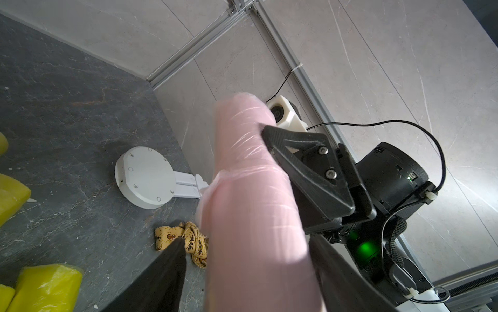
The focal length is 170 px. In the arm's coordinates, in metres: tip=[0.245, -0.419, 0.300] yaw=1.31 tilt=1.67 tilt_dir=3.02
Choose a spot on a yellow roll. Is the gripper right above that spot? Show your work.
Yellow roll: at (47, 286)
Where the gripper would land: below the picture
Offset right in the picture ≈ -0.030 m
Offset up in the picture ≈ 0.056 m
Picture right, in the arm's axes = (cos(yaw), sin(yaw)) = (cos(1.31), sin(1.31)) = (0.258, 0.966)
Picture up, in the arm's axes = (-sin(yaw), cos(yaw)) = (-0.966, 0.258)
Move = offset right × picture right + offset up × picture up = -0.030 × (0.258, 0.966) + 0.056 × (-0.966, 0.258) = (-0.062, -0.015) m
Target = tip + move = (0.245, -0.419) + (-0.062, -0.015) = (0.183, -0.434) m
Length of the move = √((-0.062)² + (-0.015)²) = 0.064 m
Lined up (within 0.02 m)? 0.064 ≥ 0.02, so no
